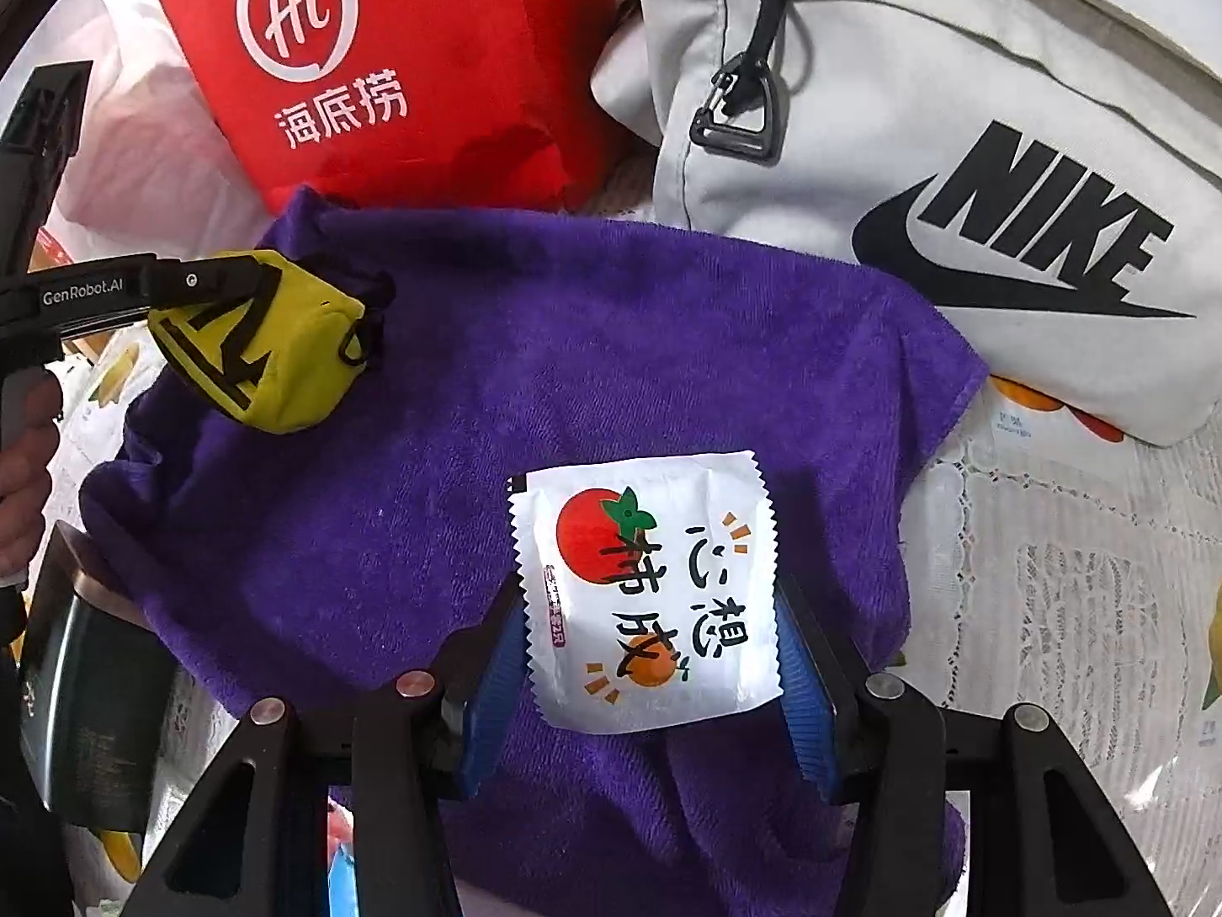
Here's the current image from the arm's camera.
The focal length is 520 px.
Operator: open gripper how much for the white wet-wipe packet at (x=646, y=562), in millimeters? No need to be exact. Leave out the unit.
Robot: 55
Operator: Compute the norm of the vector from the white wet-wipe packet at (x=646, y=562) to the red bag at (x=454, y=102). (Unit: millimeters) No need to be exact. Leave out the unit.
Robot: 209
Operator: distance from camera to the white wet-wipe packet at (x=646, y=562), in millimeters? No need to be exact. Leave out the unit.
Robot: 110
